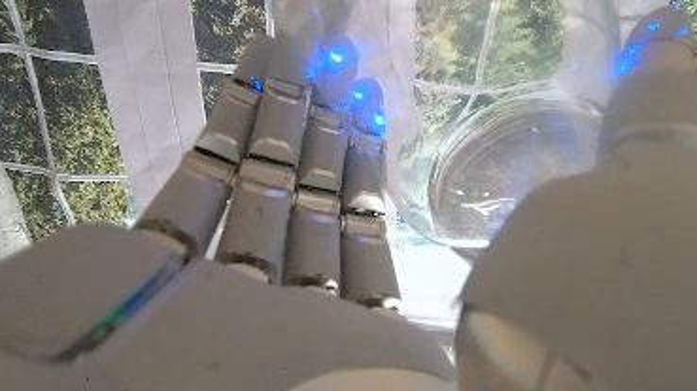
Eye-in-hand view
<question>Give the depth of the spot at 59,38 relative to the camera. Give it in cm. Roughly is fine.</question>
<answer>68 cm</answer>
<question>What's the camera depth reading for the spot at 136,31 in cm? Roughly is fine.</question>
<answer>66 cm</answer>
<question>Find the distance between the spot at 51,195 and the camera. Give it in cm. Roughly is fine.</question>
<answer>82 cm</answer>
<question>Find the depth of the spot at 34,142. Give it in cm. Roughly is fine.</question>
<answer>77 cm</answer>
<question>Check which of the spot at 129,210 and the spot at 108,27 is farther from the camera.</question>
<answer>the spot at 129,210</answer>
<question>Measure the straight-line distance from the spot at 59,38 to the spot at 129,210. Give it in cm. Roughly is fine.</question>
<answer>28 cm</answer>
<question>Tell me how far into the scene the spot at 325,131 sits, measured from the camera. Give it in cm. Roughly is fine.</question>
<answer>13 cm</answer>
